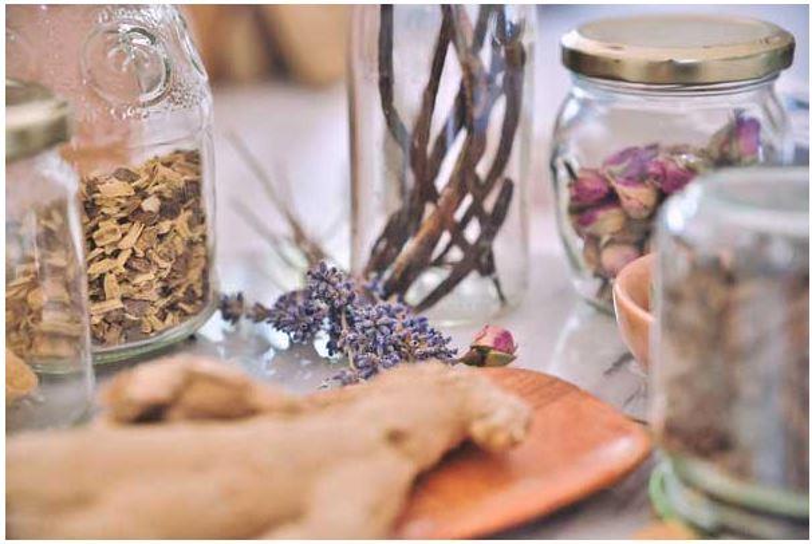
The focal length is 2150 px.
What is the true 3D distance from the dried lavender sprig at x=353, y=323 to the point at x=50, y=236? Measure in centimeters. Roughly is fine. approximately 9 cm
What's the depth to the dried lavender sprig? Measure in centimeters. Roughly is fine. approximately 58 cm
How far off is the glass jar at x=133, y=164 from whoever took this picture? Measure in centimeters. Roughly is fine. approximately 58 cm
Tell me how far it is between the small glass jar at x=43, y=268 and the glass jar at x=133, y=164. Measure in centimeters. Roughly is fine. approximately 5 cm
Does the camera see the jar with rose bud at x=658, y=127 at a greater distance than the small glass jar at x=43, y=268? True or false? true
Give me the difference in range between the gold metal lid at x=677, y=50 and the ginger root at x=251, y=456, the first being farther. Measure in centimeters. Roughly is fine. approximately 13 cm
